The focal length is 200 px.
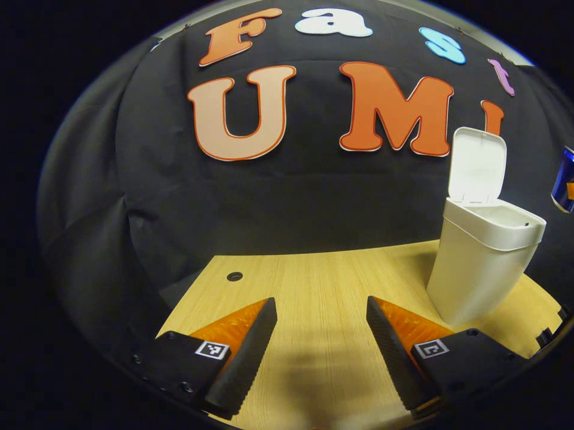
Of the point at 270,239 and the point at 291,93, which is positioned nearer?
the point at 291,93

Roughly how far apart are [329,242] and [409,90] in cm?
47.8

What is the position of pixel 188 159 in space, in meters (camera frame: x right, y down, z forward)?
(-0.242, -0.148, 0.399)

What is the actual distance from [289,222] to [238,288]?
210 millimetres

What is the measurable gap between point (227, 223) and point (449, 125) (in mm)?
648

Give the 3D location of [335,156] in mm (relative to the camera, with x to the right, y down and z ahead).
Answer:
(97, -142, 375)

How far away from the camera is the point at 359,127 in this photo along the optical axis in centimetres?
33.7

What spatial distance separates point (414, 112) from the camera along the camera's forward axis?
0.30 meters

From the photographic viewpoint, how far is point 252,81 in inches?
12.00

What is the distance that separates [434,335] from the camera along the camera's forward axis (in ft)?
0.20

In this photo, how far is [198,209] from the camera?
451 mm

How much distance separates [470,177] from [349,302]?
377mm

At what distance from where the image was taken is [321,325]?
0.27 meters

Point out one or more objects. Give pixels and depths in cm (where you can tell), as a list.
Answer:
- can (567, 179)
- desktop (310, 280): 39.4 cm
- bin (480, 263): 13.9 cm

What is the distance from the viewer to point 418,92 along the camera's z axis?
274 millimetres

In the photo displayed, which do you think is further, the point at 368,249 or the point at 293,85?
the point at 368,249

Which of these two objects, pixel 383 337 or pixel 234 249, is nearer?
pixel 383 337

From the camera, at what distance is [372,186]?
0.39 metres
